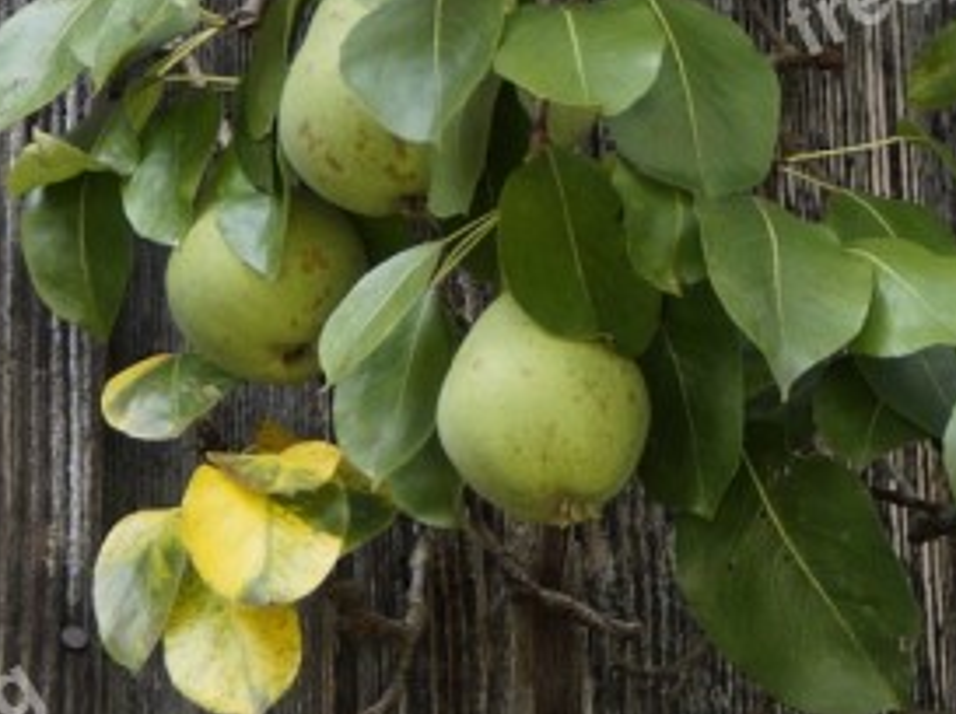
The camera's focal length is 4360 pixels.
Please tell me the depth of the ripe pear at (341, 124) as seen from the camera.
approximately 135.6 centimetres

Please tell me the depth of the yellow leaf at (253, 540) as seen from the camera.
approximately 138.0 centimetres

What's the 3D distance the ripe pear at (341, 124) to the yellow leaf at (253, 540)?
approximately 13.8 centimetres

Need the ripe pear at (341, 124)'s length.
approximately 6.5 centimetres

